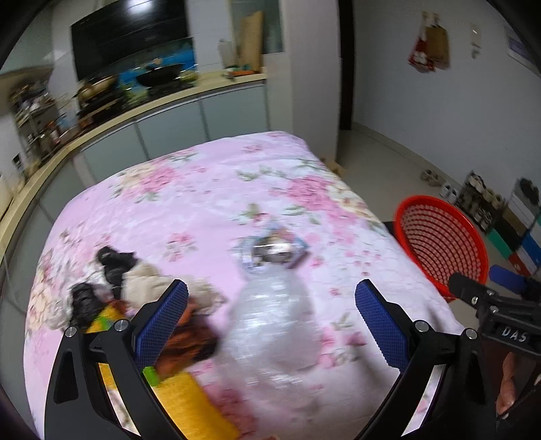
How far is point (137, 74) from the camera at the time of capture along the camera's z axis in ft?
3.177

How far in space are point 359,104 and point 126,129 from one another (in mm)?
2292

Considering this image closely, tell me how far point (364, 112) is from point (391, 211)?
1438 mm

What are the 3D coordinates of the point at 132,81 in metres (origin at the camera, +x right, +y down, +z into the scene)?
(-0.990, -1.031, 0.979)

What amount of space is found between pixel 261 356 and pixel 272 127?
122.3 cm

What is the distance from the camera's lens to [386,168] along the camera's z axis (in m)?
1.568

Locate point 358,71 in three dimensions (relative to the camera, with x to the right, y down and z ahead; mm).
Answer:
(973, -1687, 1682)

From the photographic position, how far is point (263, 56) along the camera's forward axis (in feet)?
2.827

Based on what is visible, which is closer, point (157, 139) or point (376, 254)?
point (376, 254)

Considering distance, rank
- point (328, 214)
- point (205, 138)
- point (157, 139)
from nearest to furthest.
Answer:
point (328, 214) < point (157, 139) < point (205, 138)

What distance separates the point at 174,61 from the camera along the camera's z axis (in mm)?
1037

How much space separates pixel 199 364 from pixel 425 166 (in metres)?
2.202

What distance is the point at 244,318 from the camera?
186 millimetres

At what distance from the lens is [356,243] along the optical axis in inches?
9.06

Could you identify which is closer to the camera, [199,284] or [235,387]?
[235,387]

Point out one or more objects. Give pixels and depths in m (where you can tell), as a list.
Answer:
- flowered bed [210,203]: 0.307 m
- crumpled clear plastic bag [271,325]
- small shiny packet [271,250]: 0.211 m

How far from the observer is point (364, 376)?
133 mm

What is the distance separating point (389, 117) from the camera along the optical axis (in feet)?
5.564
